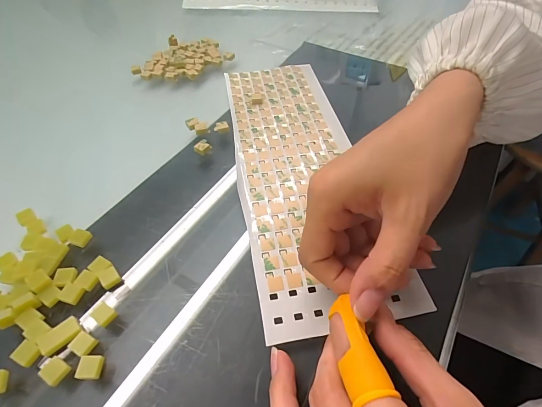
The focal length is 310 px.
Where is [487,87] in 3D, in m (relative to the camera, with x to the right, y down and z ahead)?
(0.124, -0.067, 0.180)

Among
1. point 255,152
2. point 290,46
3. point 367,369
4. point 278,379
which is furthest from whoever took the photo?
point 290,46

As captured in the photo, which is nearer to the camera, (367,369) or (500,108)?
(367,369)

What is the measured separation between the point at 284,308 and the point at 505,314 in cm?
30.5

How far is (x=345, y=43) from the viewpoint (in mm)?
405

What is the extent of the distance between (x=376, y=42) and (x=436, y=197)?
1.085 feet

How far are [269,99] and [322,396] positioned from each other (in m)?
0.27

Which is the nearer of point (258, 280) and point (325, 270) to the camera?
point (325, 270)

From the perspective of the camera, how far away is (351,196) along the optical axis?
6.04 inches

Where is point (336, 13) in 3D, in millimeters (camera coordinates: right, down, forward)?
(94, -273, 451)

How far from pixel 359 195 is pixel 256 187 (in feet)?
0.35

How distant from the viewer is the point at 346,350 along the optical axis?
13.7 centimetres

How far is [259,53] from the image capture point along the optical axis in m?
0.40

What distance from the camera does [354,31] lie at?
420 mm

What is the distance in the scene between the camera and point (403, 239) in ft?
0.47

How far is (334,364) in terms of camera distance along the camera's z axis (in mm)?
140

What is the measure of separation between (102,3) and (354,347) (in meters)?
0.93

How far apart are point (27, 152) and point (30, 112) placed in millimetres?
149

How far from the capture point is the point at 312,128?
0.29m

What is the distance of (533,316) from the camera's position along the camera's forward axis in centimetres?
32.6

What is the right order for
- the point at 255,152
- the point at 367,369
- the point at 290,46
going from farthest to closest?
the point at 290,46
the point at 255,152
the point at 367,369

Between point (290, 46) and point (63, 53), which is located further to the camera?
point (63, 53)

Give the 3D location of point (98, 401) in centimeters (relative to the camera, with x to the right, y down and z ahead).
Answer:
(-43.1, 49.4, 78.4)
